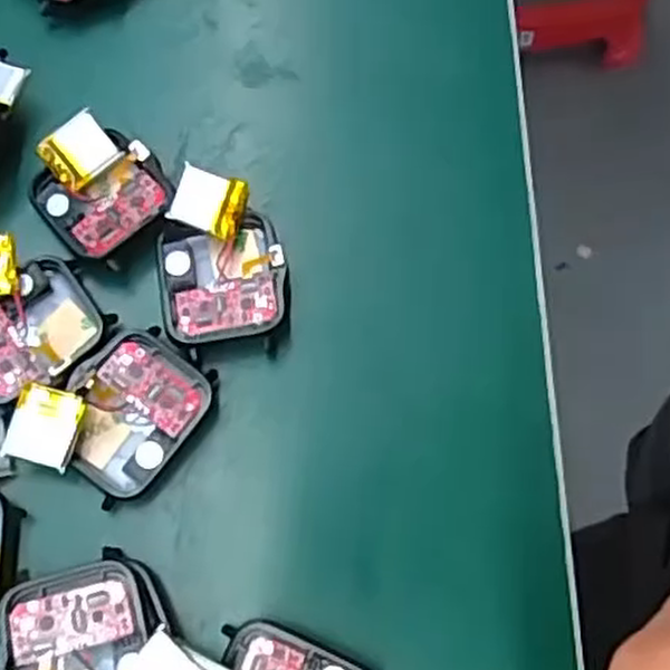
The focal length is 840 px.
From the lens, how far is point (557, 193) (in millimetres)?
1110

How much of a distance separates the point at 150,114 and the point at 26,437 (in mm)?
119

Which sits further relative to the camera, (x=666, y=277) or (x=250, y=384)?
(x=666, y=277)

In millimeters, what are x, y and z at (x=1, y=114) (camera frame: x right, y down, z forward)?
(-106, -70, 258)

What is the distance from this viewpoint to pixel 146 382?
0.802 ft

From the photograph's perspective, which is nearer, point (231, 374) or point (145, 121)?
point (231, 374)

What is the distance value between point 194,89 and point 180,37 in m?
0.022

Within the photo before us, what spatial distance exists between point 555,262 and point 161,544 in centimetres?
92.2

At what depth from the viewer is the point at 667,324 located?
1054mm

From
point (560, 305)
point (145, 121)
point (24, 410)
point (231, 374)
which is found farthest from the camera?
point (560, 305)

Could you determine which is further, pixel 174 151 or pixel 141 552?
pixel 174 151

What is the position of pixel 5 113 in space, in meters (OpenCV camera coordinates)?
(-0.105, -0.071, 0.259)

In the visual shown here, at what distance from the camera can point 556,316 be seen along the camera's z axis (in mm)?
1055

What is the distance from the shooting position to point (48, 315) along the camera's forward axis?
258 mm

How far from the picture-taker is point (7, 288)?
247 mm

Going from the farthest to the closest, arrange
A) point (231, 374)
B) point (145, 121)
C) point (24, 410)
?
1. point (145, 121)
2. point (231, 374)
3. point (24, 410)

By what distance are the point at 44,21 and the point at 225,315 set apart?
13.1 centimetres

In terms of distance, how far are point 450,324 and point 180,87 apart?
0.124 metres

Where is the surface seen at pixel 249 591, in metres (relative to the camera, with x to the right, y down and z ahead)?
(-0.024, 0.072, 0.239)

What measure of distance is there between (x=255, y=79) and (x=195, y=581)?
0.166 metres

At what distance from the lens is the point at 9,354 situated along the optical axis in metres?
0.244

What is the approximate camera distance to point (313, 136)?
0.933 feet

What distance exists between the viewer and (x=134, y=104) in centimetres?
28.2
